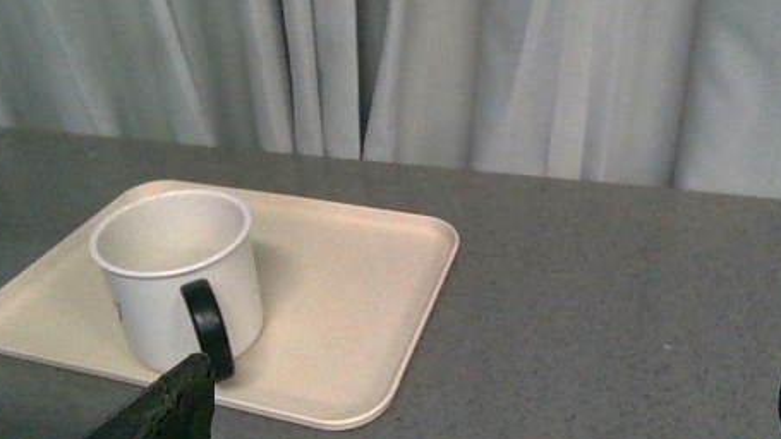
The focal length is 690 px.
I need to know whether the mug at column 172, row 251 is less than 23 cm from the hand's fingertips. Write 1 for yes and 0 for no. 0
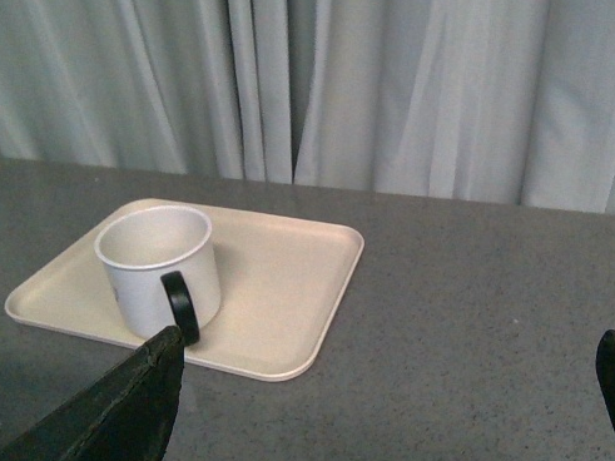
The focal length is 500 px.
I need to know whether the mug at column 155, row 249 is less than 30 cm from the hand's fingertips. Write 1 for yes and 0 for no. 0
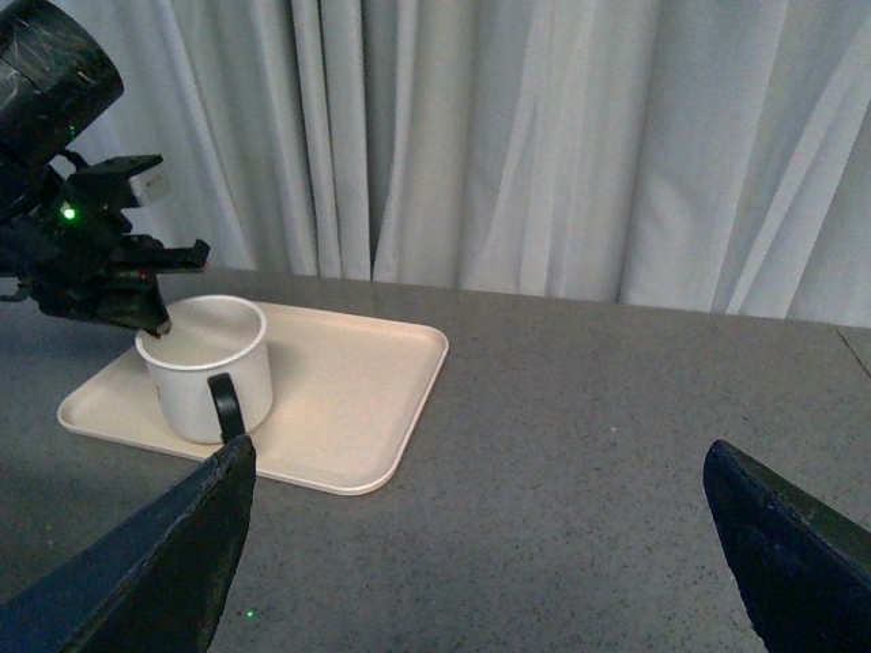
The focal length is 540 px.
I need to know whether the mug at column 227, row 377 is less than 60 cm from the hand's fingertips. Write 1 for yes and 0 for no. 1
